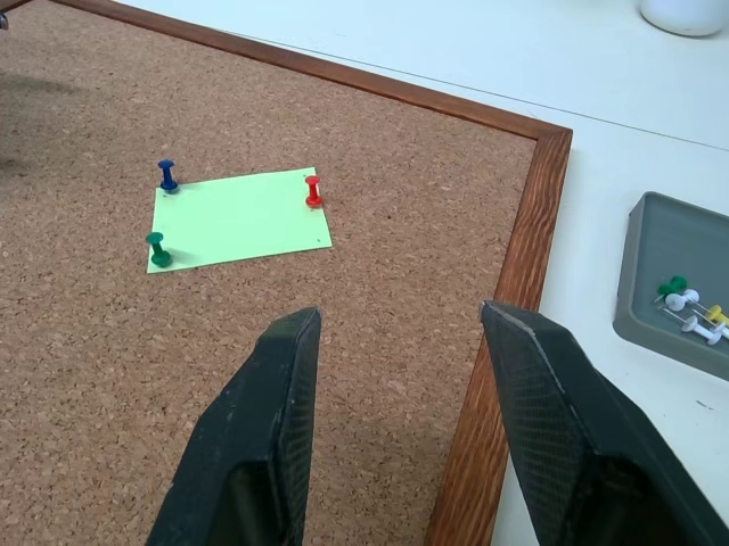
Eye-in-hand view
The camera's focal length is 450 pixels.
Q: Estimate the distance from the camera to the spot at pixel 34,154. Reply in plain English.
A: Its depth is about 22.2 centimeters.
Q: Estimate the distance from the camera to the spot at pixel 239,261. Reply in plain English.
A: Its depth is about 19.0 centimeters.
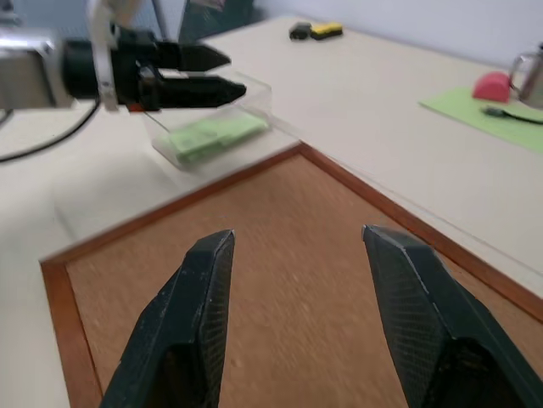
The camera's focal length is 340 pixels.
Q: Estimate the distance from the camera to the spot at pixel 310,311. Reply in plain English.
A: Its depth is about 24.0 centimeters.
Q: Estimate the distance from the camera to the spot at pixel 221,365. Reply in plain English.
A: Its depth is about 7.5 centimeters.
